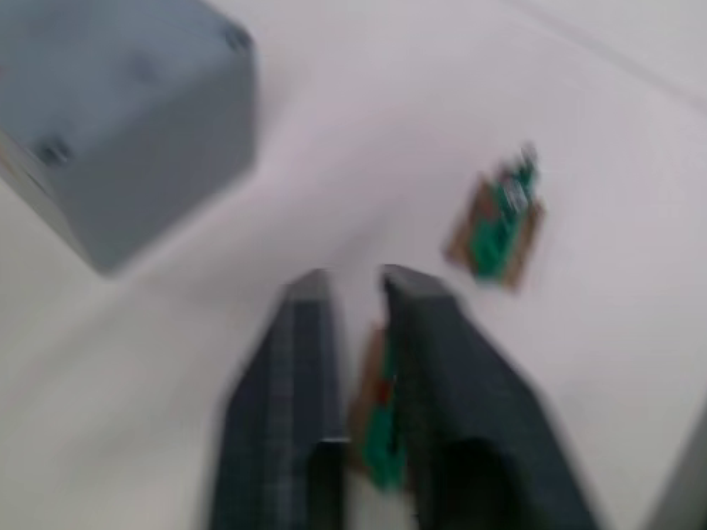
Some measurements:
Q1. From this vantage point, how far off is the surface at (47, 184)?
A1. 13.1 centimetres

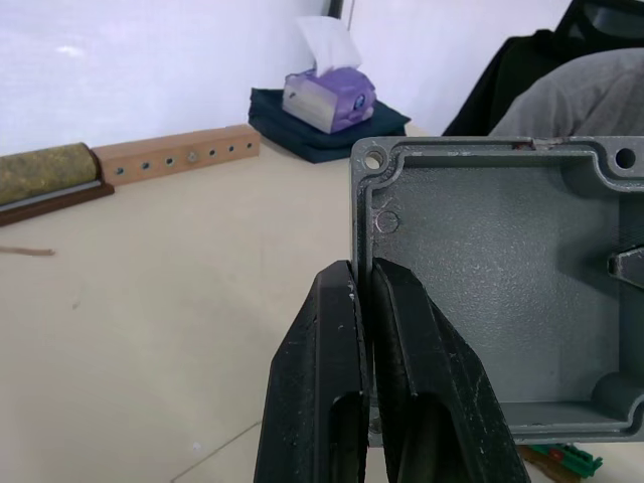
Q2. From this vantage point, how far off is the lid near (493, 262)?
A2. 10.9 centimetres

